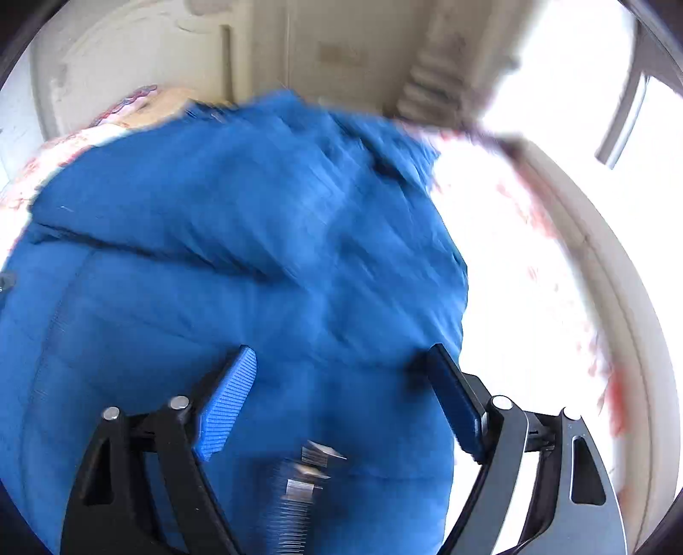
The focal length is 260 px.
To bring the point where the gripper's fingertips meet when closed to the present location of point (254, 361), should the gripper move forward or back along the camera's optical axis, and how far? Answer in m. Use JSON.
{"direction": "back", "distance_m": 0.028}

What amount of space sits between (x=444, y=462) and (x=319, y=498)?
52 millimetres

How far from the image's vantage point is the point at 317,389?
100 mm

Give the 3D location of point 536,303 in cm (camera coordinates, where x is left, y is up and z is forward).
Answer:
(-14.9, -1.7, 16.4)

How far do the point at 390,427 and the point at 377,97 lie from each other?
3.611 ft

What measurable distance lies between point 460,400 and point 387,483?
43 mm

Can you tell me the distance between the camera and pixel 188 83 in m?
0.736

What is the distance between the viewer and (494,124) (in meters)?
0.303

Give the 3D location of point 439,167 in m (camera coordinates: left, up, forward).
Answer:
(-0.109, 0.130, 0.267)

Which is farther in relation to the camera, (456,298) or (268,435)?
(456,298)

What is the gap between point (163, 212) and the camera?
0.126 metres

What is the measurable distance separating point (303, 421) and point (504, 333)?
0.133m

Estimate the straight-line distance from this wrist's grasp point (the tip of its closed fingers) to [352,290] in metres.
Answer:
0.033

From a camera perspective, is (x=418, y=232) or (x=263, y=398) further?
(x=418, y=232)

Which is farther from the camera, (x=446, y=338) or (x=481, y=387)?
(x=446, y=338)

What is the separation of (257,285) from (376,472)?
0.097 metres

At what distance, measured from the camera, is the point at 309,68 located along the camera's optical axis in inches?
29.90

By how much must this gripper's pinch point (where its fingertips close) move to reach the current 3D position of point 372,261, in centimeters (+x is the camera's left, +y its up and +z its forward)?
(-1.4, 4.7, 0.4)

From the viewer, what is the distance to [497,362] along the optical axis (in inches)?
5.25

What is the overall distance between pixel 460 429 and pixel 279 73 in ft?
3.777

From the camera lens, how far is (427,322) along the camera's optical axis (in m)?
0.118

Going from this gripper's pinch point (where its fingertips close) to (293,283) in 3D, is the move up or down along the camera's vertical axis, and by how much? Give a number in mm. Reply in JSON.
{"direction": "up", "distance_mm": 36}

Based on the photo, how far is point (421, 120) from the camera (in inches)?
24.70

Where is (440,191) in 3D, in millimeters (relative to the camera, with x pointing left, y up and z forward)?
(-95, 88, 234)

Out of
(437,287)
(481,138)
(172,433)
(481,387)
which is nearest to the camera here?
(172,433)

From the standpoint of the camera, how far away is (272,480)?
77 millimetres

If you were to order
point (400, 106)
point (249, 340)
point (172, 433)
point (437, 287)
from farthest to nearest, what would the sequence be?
point (400, 106)
point (437, 287)
point (249, 340)
point (172, 433)
